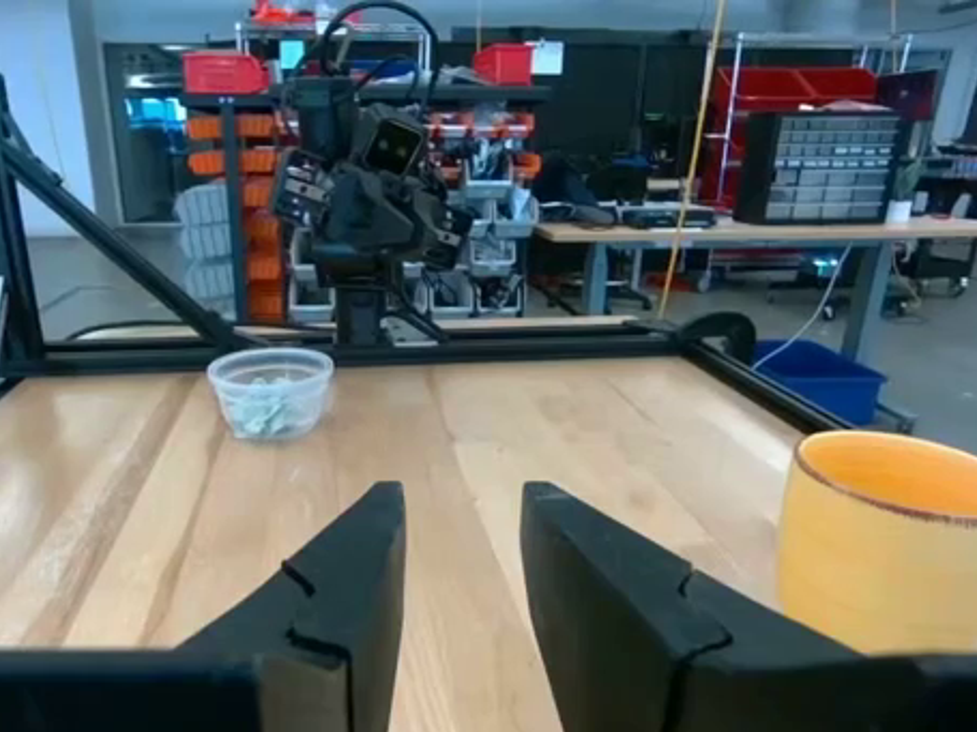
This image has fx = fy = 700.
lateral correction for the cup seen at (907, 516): Right 18.7cm
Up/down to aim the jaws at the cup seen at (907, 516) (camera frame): Down
